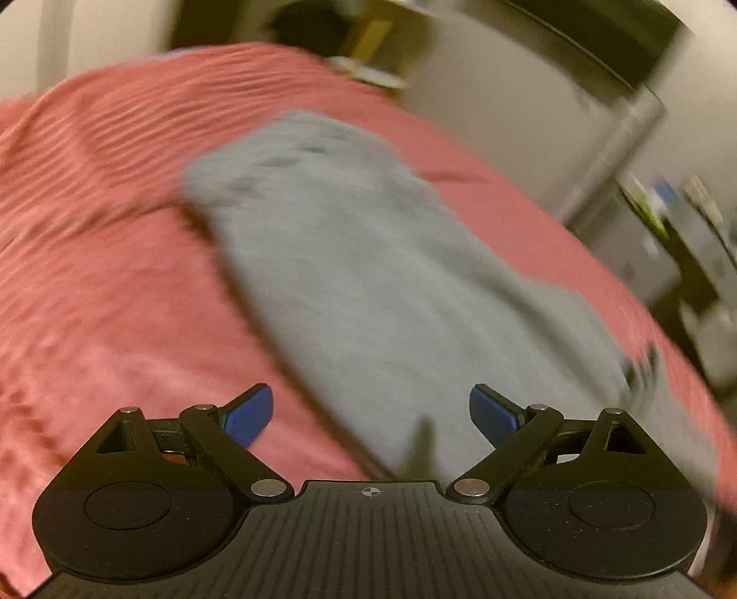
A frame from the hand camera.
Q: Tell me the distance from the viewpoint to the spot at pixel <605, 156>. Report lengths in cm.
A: Roughly 115.6 cm
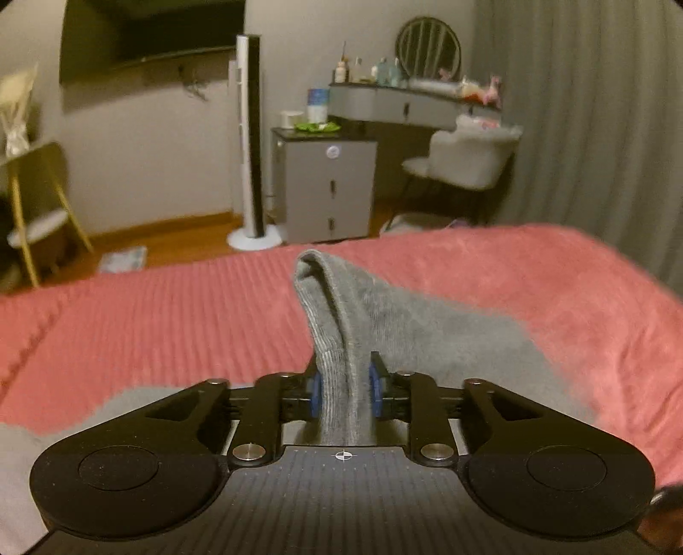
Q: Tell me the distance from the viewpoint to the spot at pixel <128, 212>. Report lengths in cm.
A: Roughly 146.8 cm
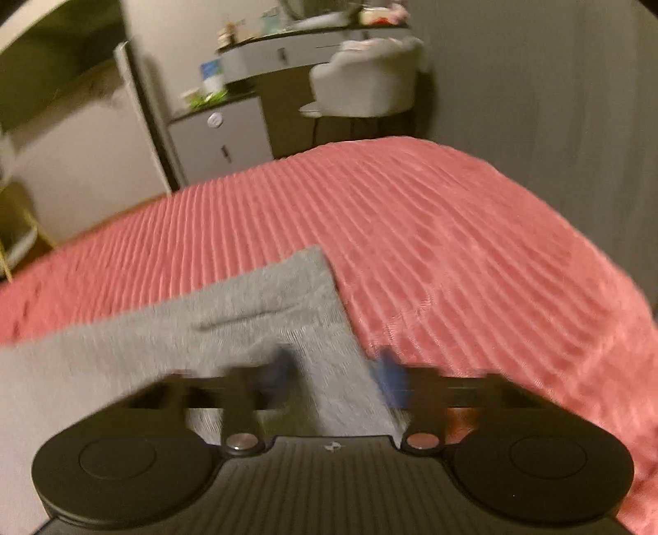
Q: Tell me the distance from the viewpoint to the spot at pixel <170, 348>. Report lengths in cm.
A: Roughly 19.9 cm
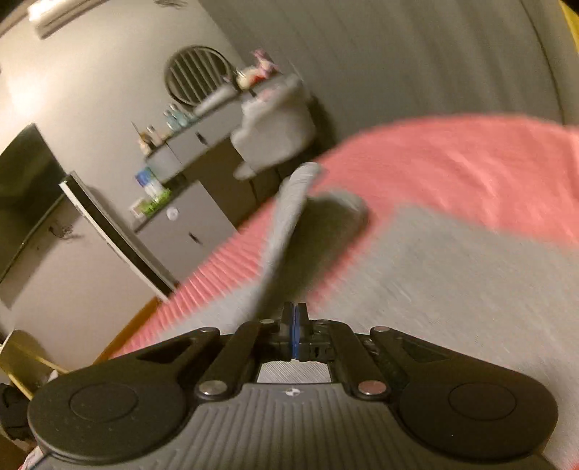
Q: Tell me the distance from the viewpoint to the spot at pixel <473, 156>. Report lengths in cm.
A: Roughly 25.7 cm
